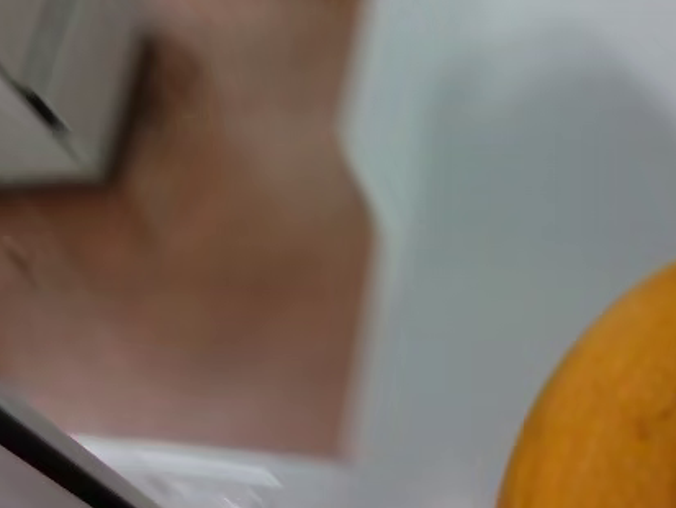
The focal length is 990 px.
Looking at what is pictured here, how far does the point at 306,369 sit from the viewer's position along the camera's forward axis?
997mm

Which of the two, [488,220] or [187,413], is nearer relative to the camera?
[488,220]

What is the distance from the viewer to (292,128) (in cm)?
115.0

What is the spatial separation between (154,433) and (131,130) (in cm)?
40.9

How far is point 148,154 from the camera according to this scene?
1199 millimetres

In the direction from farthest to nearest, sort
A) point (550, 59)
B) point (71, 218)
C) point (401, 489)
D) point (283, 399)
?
point (71, 218), point (283, 399), point (550, 59), point (401, 489)

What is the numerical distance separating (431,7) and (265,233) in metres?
0.686

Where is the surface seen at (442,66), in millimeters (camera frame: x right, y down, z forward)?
(43, -77, 405)

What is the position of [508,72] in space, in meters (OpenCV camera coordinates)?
(0.067, -0.072, 0.391)

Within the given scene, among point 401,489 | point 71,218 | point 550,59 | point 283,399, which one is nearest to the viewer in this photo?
point 401,489

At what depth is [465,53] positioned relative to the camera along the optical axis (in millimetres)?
403

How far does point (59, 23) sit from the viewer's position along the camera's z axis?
1131mm

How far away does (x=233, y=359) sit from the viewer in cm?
102.9

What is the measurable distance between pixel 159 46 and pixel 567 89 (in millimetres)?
981

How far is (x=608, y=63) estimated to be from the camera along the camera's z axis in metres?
0.377

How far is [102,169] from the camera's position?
119.6 cm

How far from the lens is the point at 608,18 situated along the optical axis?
387mm

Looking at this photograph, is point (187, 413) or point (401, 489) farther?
point (187, 413)

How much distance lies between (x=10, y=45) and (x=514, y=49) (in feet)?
2.600

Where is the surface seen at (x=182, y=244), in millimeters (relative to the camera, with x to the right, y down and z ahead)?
(-176, -10, 1121)

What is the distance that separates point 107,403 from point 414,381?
2.509 ft

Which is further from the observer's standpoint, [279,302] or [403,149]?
[279,302]

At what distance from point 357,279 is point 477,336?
683mm
